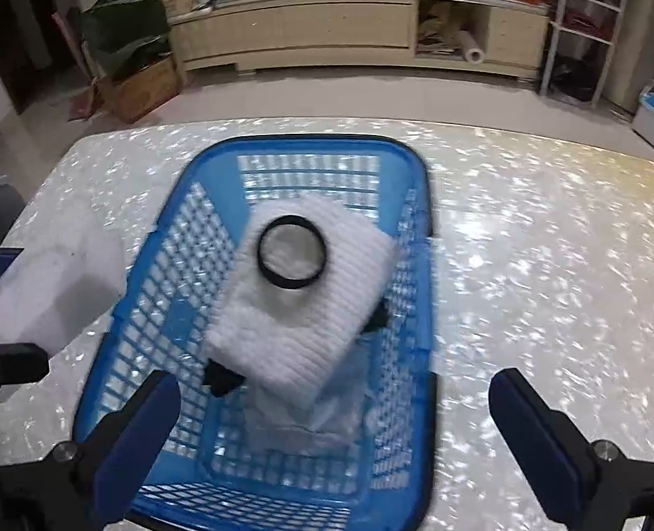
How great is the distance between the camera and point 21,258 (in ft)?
0.36

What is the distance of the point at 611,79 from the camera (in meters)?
1.21

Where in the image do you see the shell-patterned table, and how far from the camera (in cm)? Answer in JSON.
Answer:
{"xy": [574, 278], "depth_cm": 30.8}

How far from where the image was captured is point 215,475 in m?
0.23

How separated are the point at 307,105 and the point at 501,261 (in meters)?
1.23

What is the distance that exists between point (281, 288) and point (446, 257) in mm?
196

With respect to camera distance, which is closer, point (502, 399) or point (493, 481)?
point (502, 399)

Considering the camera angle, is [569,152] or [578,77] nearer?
[569,152]

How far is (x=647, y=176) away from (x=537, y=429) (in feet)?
1.87

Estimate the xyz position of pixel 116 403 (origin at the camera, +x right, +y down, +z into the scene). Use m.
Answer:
(-0.104, 0.068, 0.152)

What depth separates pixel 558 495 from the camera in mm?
60

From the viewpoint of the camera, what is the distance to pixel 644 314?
0.892ft

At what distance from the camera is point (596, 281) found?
0.30 m

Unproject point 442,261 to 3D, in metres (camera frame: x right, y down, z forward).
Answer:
(0.108, -0.004, 0.335)

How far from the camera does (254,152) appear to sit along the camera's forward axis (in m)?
0.26

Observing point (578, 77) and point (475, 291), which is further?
point (578, 77)

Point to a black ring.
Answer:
(292, 283)

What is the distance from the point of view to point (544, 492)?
6.6 cm

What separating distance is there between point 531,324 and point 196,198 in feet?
0.95
